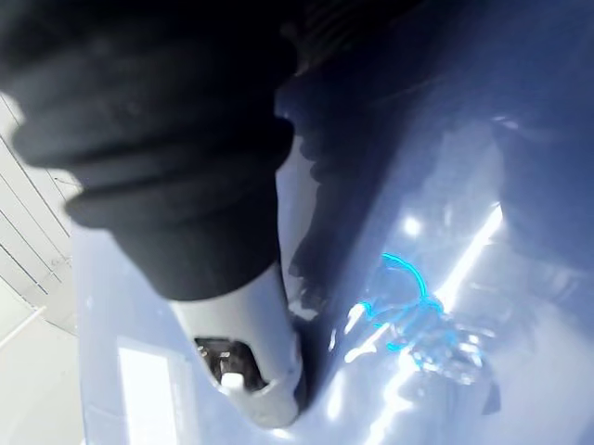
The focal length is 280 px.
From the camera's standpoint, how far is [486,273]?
8.2 cm

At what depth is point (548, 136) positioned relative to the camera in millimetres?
80

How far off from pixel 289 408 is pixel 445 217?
93 millimetres

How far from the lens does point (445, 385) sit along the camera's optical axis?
8.9 cm

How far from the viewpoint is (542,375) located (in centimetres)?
7.3

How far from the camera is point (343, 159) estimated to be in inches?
4.57

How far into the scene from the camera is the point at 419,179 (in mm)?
86

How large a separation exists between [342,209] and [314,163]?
3.0cm

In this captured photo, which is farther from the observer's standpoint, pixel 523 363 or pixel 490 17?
pixel 490 17

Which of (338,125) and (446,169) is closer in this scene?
(446,169)

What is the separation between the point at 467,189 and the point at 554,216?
0.069ft

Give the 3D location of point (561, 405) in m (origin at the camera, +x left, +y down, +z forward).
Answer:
(-0.071, 0.045, 0.071)

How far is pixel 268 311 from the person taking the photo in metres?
0.094

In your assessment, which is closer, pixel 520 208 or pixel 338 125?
pixel 520 208

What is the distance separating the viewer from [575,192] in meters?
0.071

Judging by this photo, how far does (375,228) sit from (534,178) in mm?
44

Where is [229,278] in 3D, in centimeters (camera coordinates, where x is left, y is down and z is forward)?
(1.9, 1.5, 9.1)

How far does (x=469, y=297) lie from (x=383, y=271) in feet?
0.083

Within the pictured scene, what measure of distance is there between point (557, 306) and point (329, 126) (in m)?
0.098

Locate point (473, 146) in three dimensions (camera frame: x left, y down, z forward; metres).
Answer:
(-0.056, -0.026, 0.085)

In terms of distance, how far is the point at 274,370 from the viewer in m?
0.094
